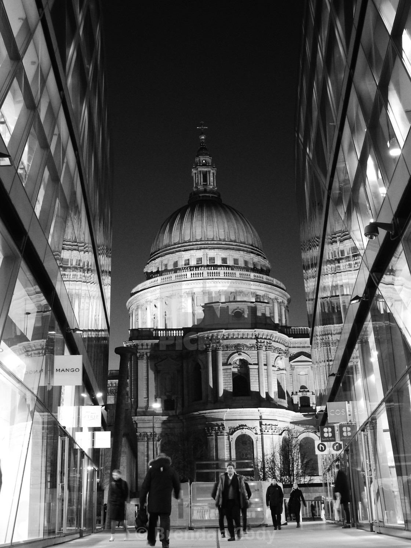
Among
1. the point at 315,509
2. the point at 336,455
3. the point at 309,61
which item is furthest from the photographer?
the point at 315,509

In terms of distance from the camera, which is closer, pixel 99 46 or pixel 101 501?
pixel 99 46

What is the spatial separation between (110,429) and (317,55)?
42849mm

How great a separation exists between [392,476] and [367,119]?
789 cm

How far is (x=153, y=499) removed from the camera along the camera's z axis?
11.8 meters

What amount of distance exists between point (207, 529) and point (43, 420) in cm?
1262

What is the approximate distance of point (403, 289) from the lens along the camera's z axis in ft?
43.6

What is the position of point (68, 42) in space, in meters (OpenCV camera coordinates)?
(-3.69, -6.20, 18.28)

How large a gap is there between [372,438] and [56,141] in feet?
36.1

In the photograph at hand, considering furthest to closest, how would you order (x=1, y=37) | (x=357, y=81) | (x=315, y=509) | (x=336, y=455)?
(x=315, y=509)
(x=336, y=455)
(x=357, y=81)
(x=1, y=37)

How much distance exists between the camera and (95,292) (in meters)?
30.5

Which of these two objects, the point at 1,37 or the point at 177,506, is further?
the point at 177,506

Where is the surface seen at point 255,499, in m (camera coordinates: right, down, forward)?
(2.08, 9.34, 28.25)

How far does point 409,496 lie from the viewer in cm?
1288

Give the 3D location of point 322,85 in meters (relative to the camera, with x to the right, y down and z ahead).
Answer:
(3.83, -6.20, 22.39)

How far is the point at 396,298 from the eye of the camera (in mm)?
14125

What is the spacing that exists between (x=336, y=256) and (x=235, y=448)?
53.6 m

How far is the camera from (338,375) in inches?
1103

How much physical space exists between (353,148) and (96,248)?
47.8 ft

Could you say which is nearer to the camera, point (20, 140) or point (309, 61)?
point (20, 140)

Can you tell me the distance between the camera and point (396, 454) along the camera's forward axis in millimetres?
14328

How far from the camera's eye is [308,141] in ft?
93.1

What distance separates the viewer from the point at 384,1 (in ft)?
41.0
